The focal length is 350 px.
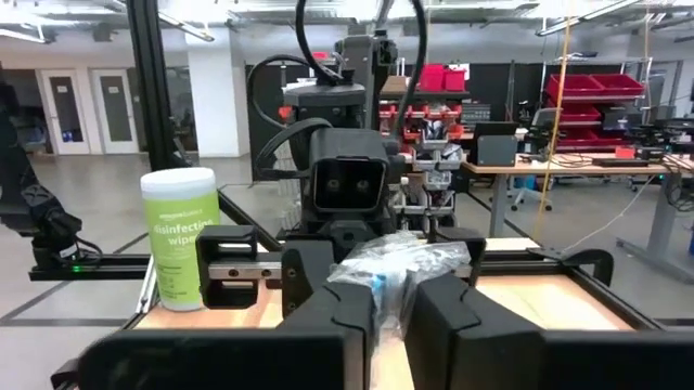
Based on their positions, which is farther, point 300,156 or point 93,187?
point 93,187

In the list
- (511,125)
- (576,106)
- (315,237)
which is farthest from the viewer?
(576,106)

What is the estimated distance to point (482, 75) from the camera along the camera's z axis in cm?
458.3

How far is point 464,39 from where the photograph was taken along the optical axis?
481.2 centimetres

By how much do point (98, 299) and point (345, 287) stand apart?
2620 millimetres

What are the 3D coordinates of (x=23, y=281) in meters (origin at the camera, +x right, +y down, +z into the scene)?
(-2.199, 0.575, 2.332)

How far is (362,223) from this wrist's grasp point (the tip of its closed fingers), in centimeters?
12.4

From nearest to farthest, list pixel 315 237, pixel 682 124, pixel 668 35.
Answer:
pixel 315 237 → pixel 682 124 → pixel 668 35

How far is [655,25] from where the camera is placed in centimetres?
457.2

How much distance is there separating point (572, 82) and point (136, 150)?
6.095 meters

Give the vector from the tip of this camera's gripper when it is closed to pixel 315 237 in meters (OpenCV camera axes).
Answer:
(-0.031, 0.007, 0.107)

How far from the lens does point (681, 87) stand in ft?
14.950

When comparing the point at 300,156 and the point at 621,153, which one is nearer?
the point at 300,156

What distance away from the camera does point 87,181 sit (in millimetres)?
4639

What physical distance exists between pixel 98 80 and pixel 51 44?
65.1cm

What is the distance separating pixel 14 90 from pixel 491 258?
6534 millimetres

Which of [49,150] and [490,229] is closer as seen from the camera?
[490,229]

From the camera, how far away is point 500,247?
73.7 cm

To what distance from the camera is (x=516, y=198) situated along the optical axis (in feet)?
11.643

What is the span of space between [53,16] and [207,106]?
2.090 metres

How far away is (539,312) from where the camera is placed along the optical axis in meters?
0.526

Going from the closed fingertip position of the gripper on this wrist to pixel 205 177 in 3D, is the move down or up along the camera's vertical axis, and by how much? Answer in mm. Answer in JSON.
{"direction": "up", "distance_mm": 47}

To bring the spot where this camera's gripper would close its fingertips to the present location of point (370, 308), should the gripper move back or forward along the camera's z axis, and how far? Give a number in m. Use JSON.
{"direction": "back", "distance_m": 0.043}

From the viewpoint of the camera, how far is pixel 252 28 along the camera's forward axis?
16.145ft

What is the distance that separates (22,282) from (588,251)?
10.362 ft

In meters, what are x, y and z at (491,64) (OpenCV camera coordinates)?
(1.884, -1.735, 4.568)

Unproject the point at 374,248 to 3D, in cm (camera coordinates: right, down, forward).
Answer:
(0.7, 1.5, 9.9)
